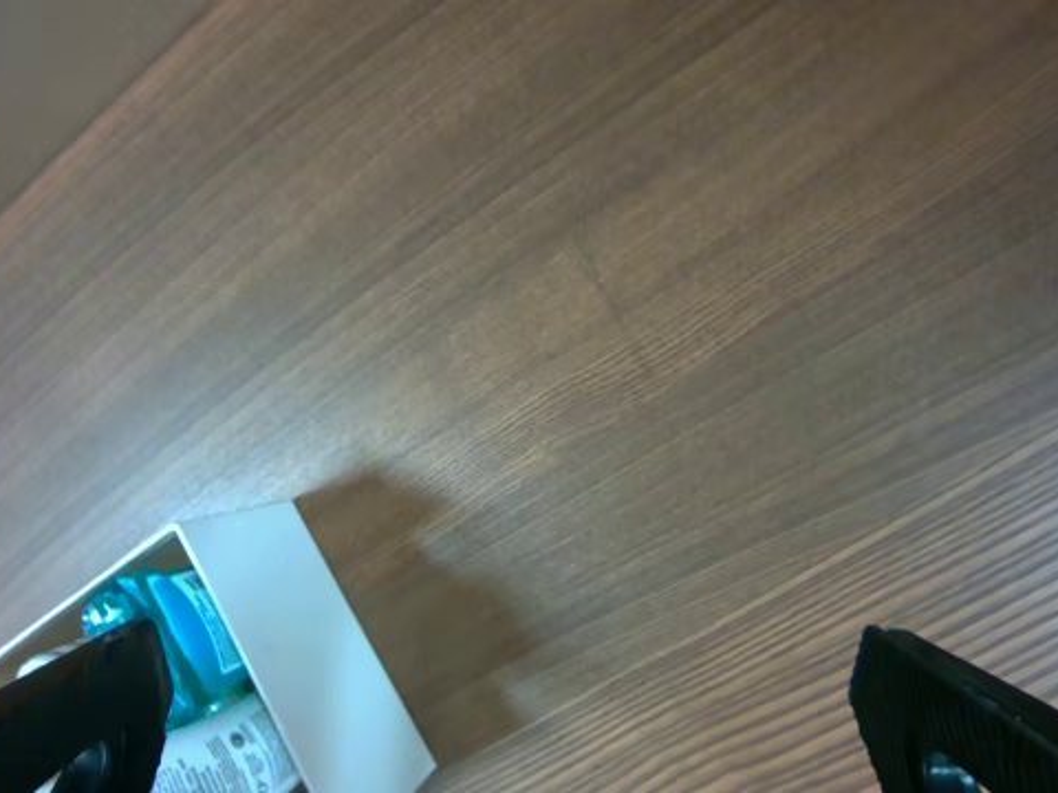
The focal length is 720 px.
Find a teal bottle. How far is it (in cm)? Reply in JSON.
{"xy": [162, 595], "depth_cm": 34.7}
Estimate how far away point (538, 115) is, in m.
0.419
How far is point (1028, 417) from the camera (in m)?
0.347
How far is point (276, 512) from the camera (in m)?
0.435
